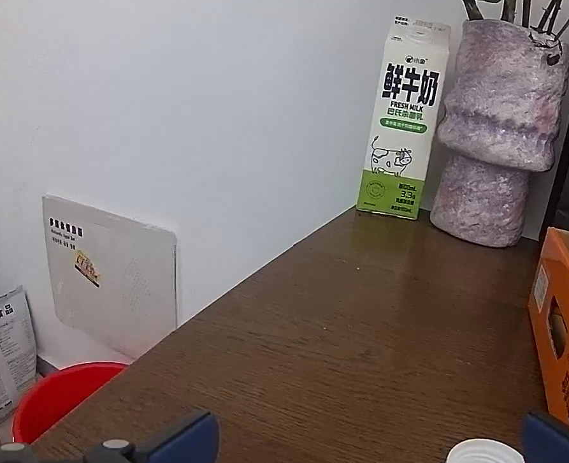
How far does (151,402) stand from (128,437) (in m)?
0.03

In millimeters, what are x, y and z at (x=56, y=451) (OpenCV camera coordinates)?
(-110, 95, 184)

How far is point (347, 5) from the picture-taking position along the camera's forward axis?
602 mm

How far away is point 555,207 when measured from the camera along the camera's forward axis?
44.4 cm

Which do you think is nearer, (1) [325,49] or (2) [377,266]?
(2) [377,266]

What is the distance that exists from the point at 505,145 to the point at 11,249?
1238mm

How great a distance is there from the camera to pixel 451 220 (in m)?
0.50

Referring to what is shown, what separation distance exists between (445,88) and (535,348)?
323 mm

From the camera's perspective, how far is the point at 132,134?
843 millimetres

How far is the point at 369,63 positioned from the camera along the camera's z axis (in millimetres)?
607

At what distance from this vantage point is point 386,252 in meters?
0.44

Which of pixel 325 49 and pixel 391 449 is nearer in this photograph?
pixel 391 449

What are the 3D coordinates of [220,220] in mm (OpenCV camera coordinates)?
(-107, -19, 792)

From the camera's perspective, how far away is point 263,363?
264 mm

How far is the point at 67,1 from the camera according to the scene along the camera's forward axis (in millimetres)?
858

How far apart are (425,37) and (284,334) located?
37.3 cm

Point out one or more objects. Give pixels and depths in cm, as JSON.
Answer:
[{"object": "milk carton", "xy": [403, 119], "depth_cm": 50.9}, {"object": "red bucket", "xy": [63, 394], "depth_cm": 88.6}]

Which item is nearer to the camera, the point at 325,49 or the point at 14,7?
the point at 325,49
